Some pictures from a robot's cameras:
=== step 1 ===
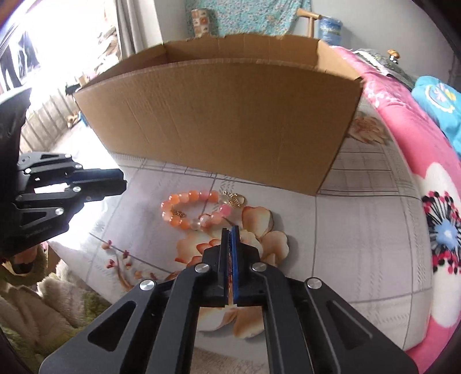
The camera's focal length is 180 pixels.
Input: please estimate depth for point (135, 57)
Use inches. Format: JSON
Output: {"result_in": 8.1}
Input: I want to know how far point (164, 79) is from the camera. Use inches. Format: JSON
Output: {"result_in": 3.8}
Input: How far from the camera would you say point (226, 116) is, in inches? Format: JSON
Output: {"result_in": 4.4}
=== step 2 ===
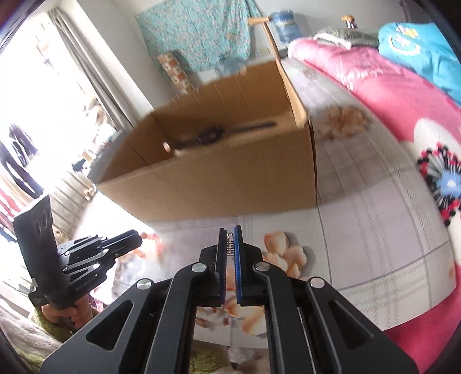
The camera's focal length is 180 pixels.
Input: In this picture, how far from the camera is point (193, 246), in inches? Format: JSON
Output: {"result_in": 8.8}
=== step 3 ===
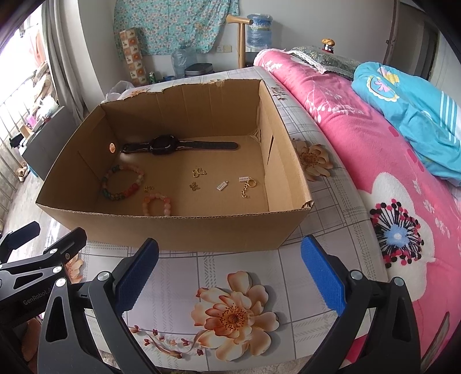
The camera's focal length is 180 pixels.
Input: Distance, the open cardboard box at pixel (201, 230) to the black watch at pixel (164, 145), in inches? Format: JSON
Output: {"result_in": 8.5}
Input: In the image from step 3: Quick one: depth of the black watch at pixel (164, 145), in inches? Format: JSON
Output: {"result_in": 11.5}
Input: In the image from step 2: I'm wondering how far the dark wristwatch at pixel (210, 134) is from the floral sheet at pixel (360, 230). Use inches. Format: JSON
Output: {"result_in": 12.1}
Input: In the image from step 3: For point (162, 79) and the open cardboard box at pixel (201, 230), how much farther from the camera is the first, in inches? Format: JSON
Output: {"result_in": 60.1}
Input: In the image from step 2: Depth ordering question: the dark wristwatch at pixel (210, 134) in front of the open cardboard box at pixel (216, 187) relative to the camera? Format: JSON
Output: {"result": false}
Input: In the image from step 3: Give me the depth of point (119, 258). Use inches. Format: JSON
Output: {"result_in": 7.8}
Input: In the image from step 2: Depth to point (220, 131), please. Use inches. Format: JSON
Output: {"result_in": 14.0}
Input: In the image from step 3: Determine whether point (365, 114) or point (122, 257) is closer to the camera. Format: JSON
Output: {"result": "point (122, 257)"}
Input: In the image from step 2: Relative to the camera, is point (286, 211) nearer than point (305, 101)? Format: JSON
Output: {"result": true}
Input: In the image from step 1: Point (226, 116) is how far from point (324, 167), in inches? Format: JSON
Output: {"result_in": 3.2}
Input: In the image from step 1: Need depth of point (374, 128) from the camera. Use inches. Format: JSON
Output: {"result_in": 7.0}
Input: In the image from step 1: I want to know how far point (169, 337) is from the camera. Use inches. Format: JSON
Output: {"result_in": 1.6}
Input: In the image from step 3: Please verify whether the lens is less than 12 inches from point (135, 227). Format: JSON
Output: {"result": true}
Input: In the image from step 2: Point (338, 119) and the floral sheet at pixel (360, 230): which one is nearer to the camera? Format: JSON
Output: {"result": "floral sheet at pixel (360, 230)"}
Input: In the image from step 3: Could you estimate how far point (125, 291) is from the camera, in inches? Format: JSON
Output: {"result_in": 2.4}
